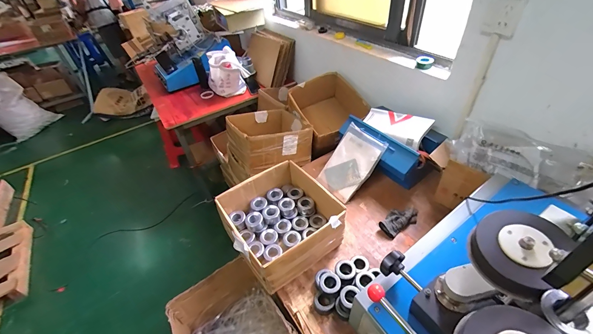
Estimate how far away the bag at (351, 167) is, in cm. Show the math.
Endpoints: (370, 135), (333, 194)
Actual span: about 28.8 cm
Span in the image = sqrt((370 - 333)^2 + (194 - 135)^2) = 70 px
Focal length: about 270 px
Distance = focal length * actual span / span in the image = 270 * 28.8 / 70 = 111.1 cm
